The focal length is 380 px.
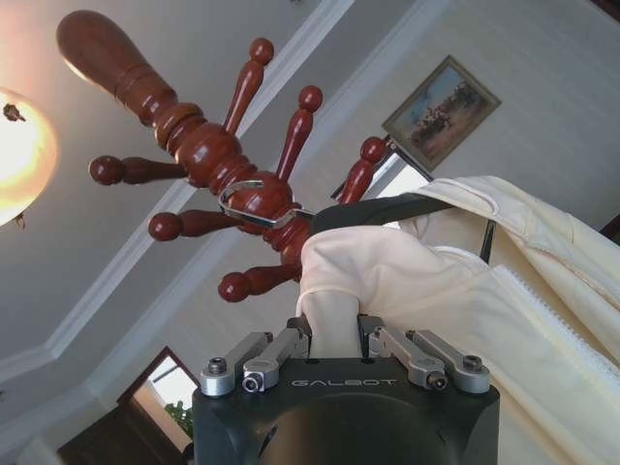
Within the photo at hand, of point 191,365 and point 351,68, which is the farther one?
point 191,365

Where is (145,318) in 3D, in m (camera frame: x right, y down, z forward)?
(-1.786, 0.864, 4.083)

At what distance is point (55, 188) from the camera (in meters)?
1.91

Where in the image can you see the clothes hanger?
(387, 205)

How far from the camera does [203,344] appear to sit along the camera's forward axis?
3.96m

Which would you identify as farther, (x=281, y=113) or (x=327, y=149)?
(x=327, y=149)

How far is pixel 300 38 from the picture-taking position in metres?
2.51

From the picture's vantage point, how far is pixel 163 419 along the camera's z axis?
13.776 feet

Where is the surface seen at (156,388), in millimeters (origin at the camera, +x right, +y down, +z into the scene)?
(-1714, 1665, 4177)

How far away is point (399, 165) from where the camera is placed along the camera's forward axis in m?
3.37

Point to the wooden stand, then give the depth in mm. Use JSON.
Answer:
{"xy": [208, 159], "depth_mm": 354}

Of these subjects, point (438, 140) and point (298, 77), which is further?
point (438, 140)

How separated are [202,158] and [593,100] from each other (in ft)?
12.27

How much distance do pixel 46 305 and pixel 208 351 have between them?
1.66 metres

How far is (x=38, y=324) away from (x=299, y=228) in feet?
10.12

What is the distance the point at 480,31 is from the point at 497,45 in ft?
0.62

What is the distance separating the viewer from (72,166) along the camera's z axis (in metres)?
1.89

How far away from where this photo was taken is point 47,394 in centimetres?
358.3

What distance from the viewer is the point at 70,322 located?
301.1cm
